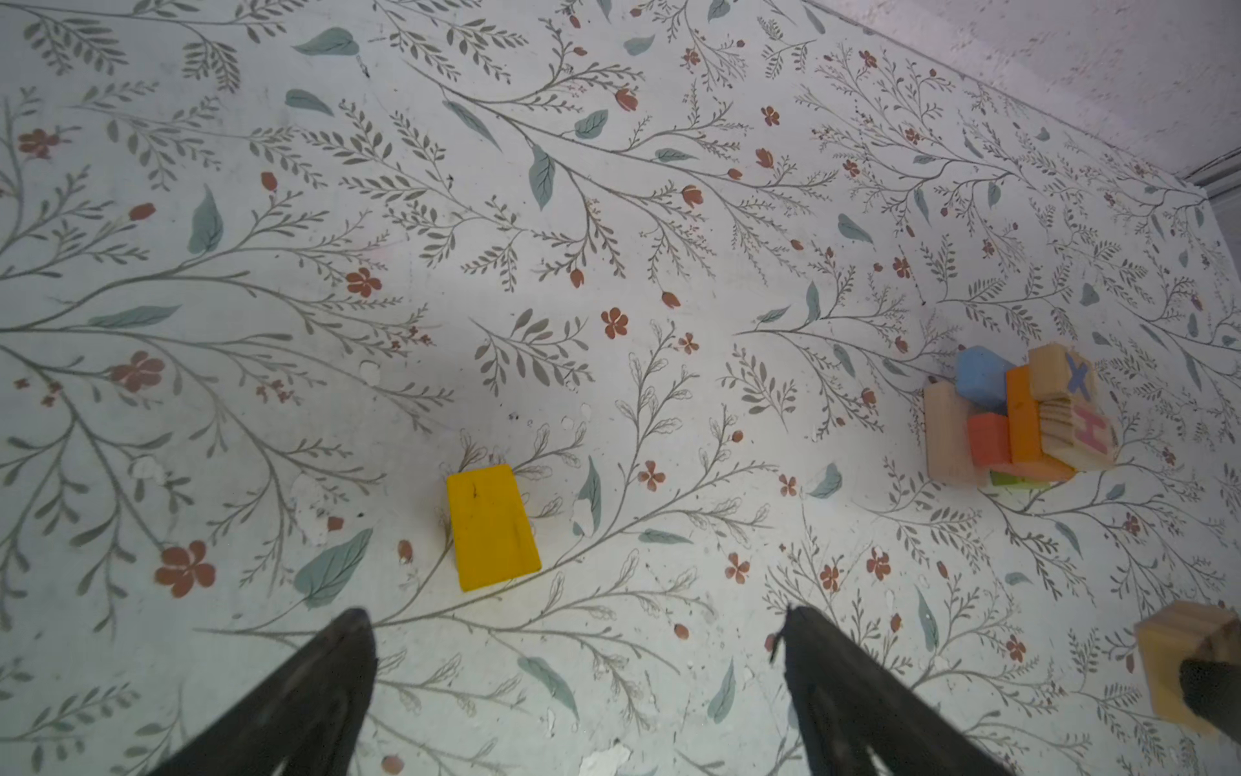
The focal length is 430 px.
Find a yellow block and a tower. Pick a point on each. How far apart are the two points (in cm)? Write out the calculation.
Yellow block: at (492, 528), depth ~ 17.3 cm
Tower: at (1019, 415), depth ~ 26.0 cm
Difference across the image ~ 30.0 cm
Depth difference = 26.0 - 17.3 = 8.7 cm
Straight-line distance = sqrt(difference across the image**2 + depth difference**2) = sqrt(30.0**2 + 8.7**2) = 31.2 cm
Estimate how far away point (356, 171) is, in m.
0.223
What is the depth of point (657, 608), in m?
0.208
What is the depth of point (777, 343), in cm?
27.0
